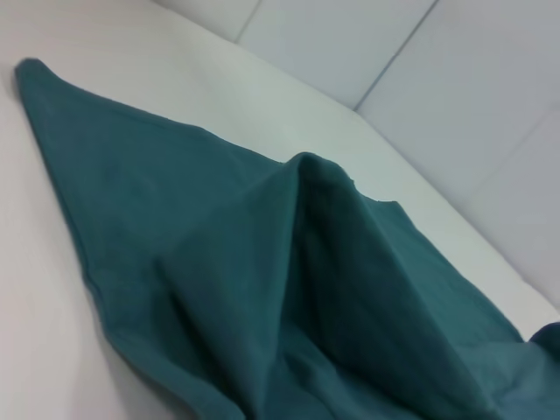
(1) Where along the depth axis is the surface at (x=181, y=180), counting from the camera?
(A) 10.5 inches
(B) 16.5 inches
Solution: B
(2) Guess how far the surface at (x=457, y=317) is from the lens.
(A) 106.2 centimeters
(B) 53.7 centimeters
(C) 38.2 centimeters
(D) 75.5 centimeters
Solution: B
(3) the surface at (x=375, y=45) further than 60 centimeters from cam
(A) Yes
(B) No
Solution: A
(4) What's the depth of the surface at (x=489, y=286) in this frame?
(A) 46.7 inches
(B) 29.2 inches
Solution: B
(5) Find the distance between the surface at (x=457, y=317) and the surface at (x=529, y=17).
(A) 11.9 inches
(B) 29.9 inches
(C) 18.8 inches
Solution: B
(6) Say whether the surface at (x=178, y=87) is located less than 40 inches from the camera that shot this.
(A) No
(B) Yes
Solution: B
